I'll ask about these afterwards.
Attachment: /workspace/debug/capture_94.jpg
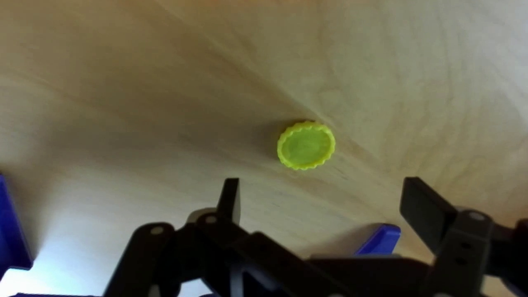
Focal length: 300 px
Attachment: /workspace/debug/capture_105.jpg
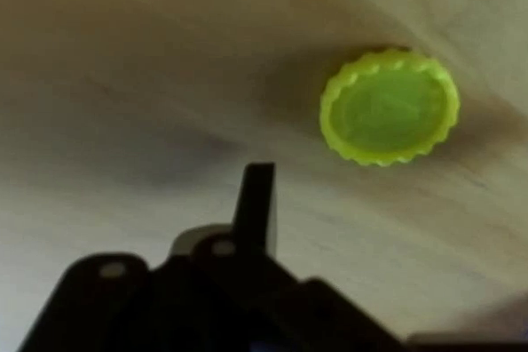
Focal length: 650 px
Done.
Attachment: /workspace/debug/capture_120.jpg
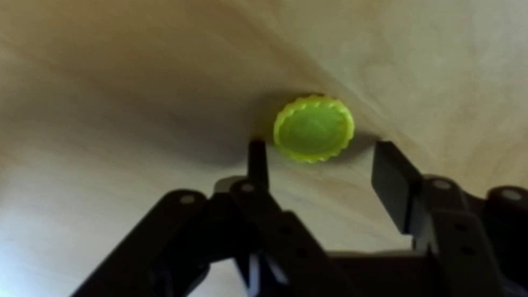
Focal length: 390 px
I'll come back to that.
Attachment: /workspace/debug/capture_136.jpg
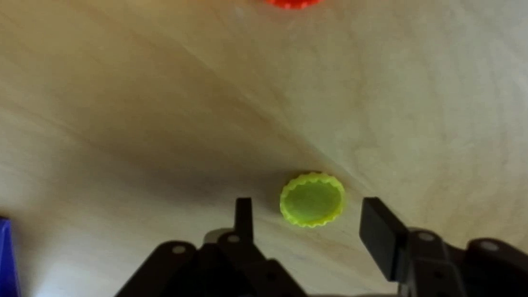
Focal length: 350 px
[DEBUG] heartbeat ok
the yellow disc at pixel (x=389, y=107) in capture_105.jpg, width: About 3.3 centimetres across.
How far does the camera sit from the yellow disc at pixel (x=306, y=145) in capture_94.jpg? 16.6 centimetres, roughly.
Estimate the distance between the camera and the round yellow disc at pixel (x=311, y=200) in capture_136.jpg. The camera is 17.0 centimetres from the round yellow disc at pixel (x=311, y=200) in capture_136.jpg.
